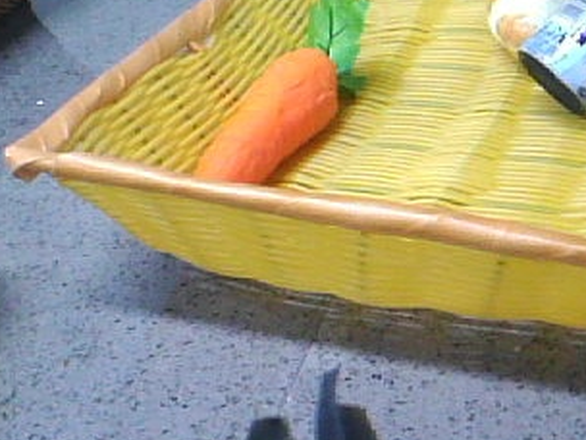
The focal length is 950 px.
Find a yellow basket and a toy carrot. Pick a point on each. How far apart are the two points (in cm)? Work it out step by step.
Yellow basket: at (455, 192), depth ≈ 42.7 cm
Toy carrot: at (288, 105), depth ≈ 44.2 cm
Difference across the image ≈ 8.6 cm
Depth difference = 44.2 - 42.7 = 1.5 cm
Distance = √(difference across the image² + depth difference²) = √(8.6² + 1.5²) = 8.7 cm
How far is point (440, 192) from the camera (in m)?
0.43
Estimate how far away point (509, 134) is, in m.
0.47
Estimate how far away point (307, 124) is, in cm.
45.1
